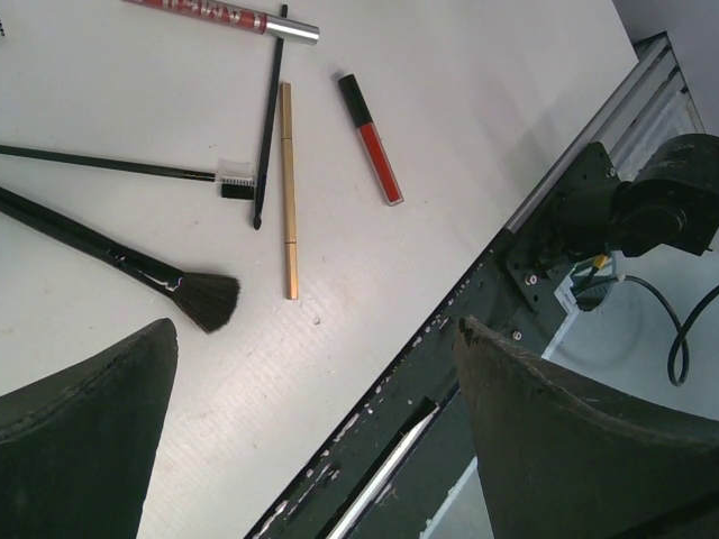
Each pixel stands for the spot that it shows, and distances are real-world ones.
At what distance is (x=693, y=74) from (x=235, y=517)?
0.72 m

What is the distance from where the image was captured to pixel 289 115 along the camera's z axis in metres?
0.34

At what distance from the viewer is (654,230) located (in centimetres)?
39.6

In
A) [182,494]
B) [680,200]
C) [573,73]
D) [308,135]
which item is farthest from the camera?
[573,73]

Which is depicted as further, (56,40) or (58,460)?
(56,40)

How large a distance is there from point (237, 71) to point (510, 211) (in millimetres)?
281

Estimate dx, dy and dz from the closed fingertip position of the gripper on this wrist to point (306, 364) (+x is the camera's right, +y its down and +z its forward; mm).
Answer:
(-25, 51, 200)

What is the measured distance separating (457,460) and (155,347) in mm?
356

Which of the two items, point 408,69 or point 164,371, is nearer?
point 164,371

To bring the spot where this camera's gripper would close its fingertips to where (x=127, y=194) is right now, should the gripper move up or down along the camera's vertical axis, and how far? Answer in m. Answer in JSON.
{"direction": "up", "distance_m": 0.064}

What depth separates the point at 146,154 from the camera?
291 millimetres

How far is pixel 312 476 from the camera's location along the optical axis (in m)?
0.35

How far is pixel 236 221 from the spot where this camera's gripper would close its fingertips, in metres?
0.19

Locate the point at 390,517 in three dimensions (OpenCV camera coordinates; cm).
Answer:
(2.4, 19.6, 38.1)

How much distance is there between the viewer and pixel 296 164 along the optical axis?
34.7 centimetres

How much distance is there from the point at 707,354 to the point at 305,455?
583mm

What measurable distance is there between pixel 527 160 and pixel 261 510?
39.1 centimetres

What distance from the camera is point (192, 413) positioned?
303 millimetres

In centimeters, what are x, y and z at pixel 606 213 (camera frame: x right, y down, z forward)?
(21.3, -4.8, 43.7)

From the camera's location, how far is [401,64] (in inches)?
15.81

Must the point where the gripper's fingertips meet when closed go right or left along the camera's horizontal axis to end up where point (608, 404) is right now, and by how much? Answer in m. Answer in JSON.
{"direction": "right", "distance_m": 0.055}

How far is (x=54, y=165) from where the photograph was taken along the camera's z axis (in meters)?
0.26

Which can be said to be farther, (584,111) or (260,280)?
(584,111)

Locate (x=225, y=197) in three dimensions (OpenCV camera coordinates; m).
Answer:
(-0.090, -0.048, 0.316)

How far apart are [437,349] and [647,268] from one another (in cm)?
33.0

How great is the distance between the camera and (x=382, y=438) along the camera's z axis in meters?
0.38

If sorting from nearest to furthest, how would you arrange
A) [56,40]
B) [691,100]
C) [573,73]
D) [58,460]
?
[58,460]
[56,40]
[573,73]
[691,100]
